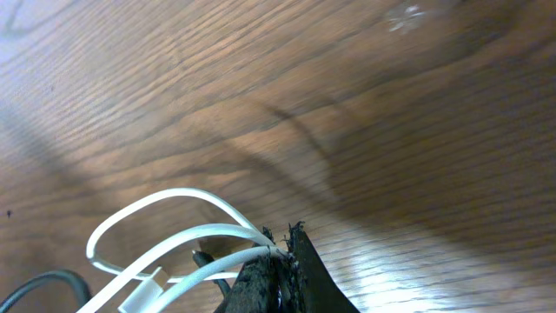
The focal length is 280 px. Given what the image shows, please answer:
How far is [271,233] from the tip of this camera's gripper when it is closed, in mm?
61

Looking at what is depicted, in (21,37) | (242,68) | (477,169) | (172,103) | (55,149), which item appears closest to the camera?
(477,169)

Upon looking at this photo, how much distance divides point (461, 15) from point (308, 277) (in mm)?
133

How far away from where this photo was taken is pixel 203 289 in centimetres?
17.1

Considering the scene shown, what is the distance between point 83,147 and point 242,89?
0.156 m

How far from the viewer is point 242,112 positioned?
0.170m

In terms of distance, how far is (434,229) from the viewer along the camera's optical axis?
4.83 inches

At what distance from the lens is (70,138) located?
0.790 ft

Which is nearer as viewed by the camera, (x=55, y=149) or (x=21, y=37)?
(x=55, y=149)

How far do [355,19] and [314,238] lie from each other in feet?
0.377

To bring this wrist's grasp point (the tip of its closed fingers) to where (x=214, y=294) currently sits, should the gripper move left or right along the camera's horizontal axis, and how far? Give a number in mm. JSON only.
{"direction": "left", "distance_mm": 36}

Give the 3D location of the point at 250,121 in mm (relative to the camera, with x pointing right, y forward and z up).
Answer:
(-15, 167, 20)

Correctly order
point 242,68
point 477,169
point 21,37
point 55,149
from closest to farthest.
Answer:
point 477,169 → point 242,68 → point 55,149 → point 21,37

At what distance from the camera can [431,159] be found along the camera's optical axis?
12.6cm

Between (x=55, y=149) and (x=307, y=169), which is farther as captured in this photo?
(x=55, y=149)

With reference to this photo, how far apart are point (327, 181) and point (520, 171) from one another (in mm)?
79

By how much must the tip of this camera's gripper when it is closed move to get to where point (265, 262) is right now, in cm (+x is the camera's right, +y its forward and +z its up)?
(-0.3, -1.8, 0.6)

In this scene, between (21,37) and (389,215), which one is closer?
(389,215)

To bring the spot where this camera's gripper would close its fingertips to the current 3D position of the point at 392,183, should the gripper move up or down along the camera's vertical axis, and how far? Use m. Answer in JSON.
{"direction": "up", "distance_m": 0.021}

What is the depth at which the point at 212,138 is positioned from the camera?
177mm

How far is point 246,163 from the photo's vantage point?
16.5cm

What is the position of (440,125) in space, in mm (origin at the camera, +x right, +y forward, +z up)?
(74, 125, 13)

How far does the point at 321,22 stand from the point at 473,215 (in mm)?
119

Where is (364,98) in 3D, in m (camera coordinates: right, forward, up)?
(0.044, 0.140, 0.028)

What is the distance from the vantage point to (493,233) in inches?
4.49

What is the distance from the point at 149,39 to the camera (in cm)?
21.0

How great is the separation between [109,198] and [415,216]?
8.21 inches
